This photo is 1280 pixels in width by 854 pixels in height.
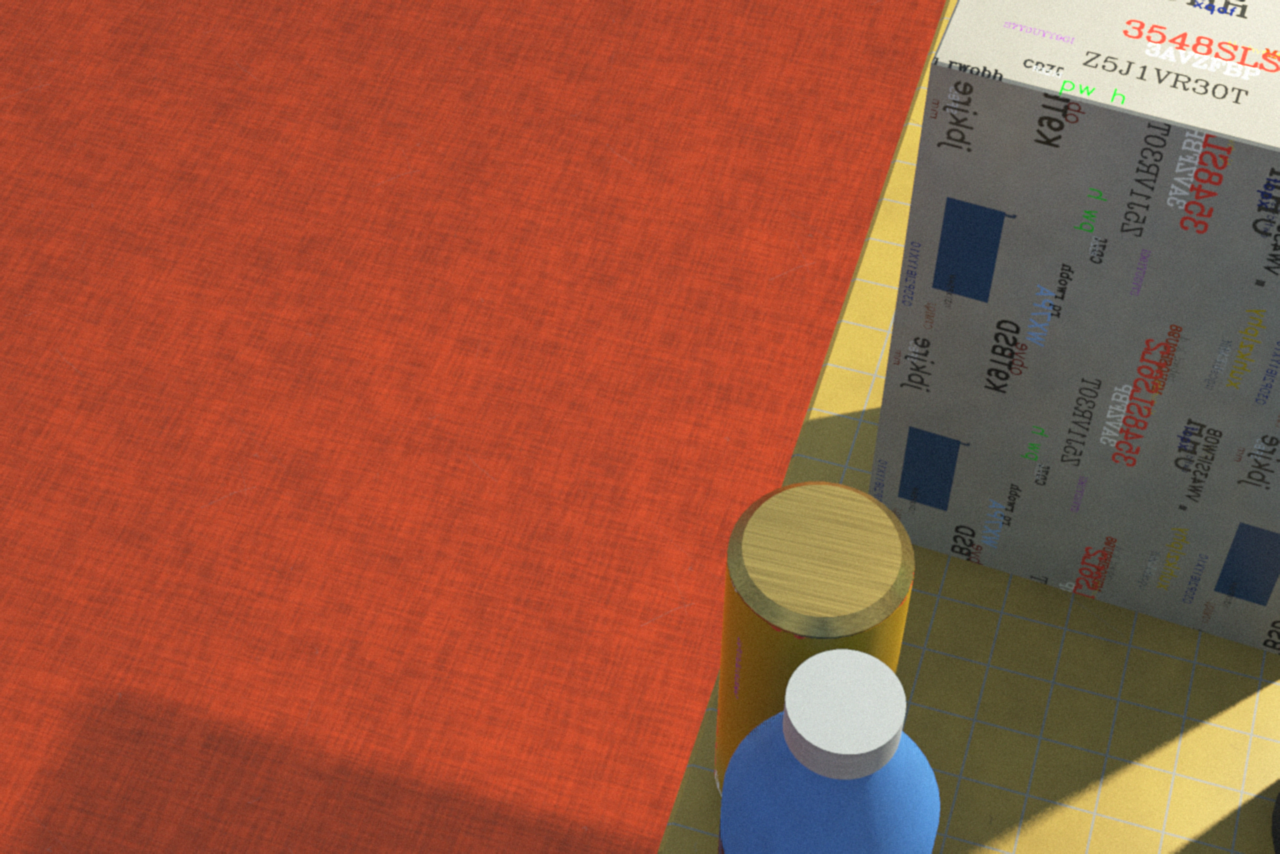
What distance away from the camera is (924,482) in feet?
2.455

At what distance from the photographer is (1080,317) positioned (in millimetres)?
659

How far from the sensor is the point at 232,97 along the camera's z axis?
2.125 m

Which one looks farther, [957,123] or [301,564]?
[301,564]

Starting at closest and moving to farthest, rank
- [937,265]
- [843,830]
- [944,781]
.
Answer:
[843,830] → [937,265] → [944,781]

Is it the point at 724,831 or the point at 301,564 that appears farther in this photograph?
the point at 301,564

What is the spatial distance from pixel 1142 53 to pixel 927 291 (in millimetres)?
106

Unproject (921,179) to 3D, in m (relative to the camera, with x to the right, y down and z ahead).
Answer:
(0.082, -0.072, 0.638)

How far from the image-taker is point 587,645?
5.739 ft

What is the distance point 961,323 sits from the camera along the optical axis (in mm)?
680

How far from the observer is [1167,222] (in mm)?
616

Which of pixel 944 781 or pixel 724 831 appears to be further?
pixel 944 781

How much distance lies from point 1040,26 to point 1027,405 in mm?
137

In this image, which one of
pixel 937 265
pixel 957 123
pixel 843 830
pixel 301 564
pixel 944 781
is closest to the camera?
pixel 843 830

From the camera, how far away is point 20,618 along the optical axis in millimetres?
1764

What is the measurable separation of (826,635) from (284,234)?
1482 mm

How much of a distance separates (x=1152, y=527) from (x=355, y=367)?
1.273 m

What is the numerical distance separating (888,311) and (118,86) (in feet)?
4.766

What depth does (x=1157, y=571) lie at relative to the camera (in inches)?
29.12

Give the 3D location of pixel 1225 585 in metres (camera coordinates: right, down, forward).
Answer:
(0.196, 0.053, 0.732)

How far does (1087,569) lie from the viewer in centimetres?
75.3

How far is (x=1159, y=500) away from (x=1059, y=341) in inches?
2.99

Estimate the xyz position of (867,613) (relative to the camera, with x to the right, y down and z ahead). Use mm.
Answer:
(63, 52, 605)
